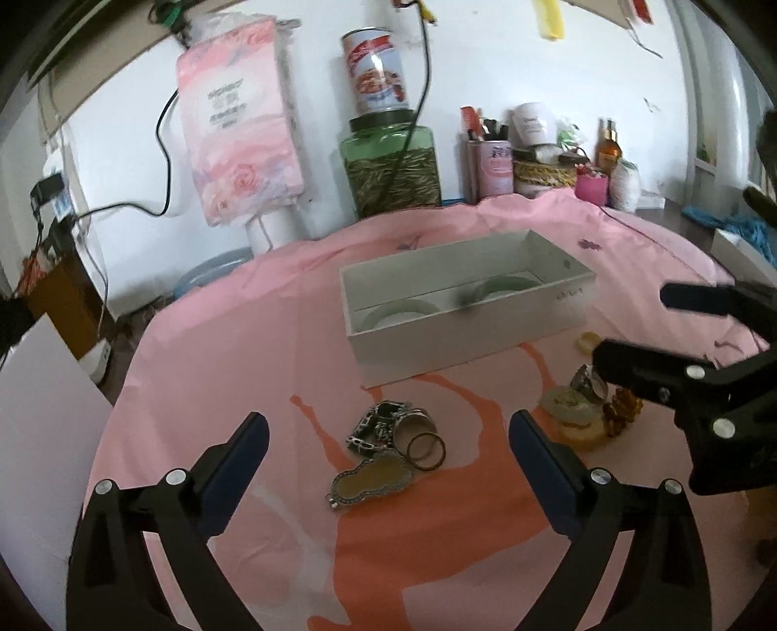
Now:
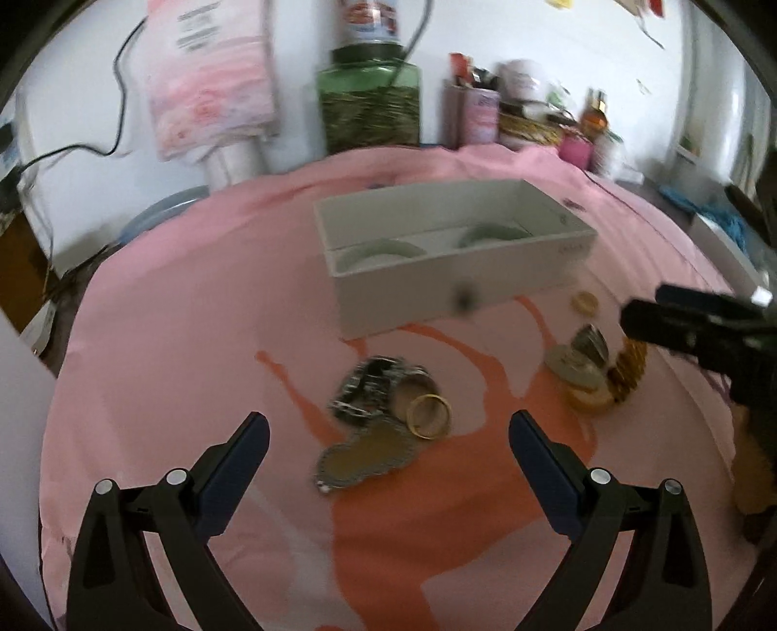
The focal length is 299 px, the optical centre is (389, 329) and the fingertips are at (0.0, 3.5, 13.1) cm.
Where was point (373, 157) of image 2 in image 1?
[397, 220]
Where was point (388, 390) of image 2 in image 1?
[393, 428]
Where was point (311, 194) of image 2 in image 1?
[344, 256]
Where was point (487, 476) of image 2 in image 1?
[474, 502]
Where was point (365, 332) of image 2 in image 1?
[383, 381]
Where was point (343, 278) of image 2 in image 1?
[356, 338]
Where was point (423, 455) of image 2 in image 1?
[420, 482]
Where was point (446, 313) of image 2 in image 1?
[453, 362]
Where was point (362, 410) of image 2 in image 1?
[370, 444]
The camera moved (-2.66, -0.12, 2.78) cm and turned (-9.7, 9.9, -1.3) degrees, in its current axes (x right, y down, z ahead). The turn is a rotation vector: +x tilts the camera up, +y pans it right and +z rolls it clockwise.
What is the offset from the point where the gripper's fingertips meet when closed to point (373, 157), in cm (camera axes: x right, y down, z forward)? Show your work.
Match in image 1: (397, 220)
Lens distortion: large, but it mostly cancels out here
With the camera's turn undone = (397, 220) rotated by (9.7, -9.9, 1.3) degrees = (347, 156)
Shift in x = 347 - 373 = -26 px
Pixels from centre = 347 - 389 = -42 px
Depth = (focal length * move right - pixels from centre * move ahead) / shift = (299 * (-2.66) - (-42) * 2.78) / (-26) = (-795.34 - (-116.76)) / (-26) = -678.58 / (-26) = 26.1 cm
Right of the camera ~ -1.6 cm
Down from the camera ~ -17.1 cm
From the fingertips = (right, down, depth) - fingertips = (-1.6, -17.1, 26.1) - (0.0, 3.5, 13.1) = (-1.6, -20.6, 13.0) cm
Between the fingers? no
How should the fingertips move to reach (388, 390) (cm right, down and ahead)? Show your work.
Match in image 1: (393, 428)
Lens distortion: small
With the camera's turn undone = (393, 428) rotated by (9.7, -9.9, 1.3) degrees = (340, 375)
Shift in x = 340 - 388 = -48 px
Pixels from centre = 340 - 389 = -49 px
Depth = (focal length * move right - pixels from centre * move ahead) / shift = (299 * (-2.66) - (-49) * 2.78) / (-48) = (-795.34 - (-136.22)) / (-48) = -659.12 / (-48) = 13.7 cm
Right of the camera = (x - centre x) * depth / focal length = (388 - 389) * 13.7 / 299 = 0.0 cm
Down from the camera = (y - centre y) * depth / focal length = (390 - 329) * 13.7 / 299 = 2.8 cm
From the fingertips = (right, down, depth) - fingertips = (0.0, 2.8, 13.7) - (0.0, 3.5, 13.1) = (0.0, -0.7, 0.6) cm
Between the fingers? maybe
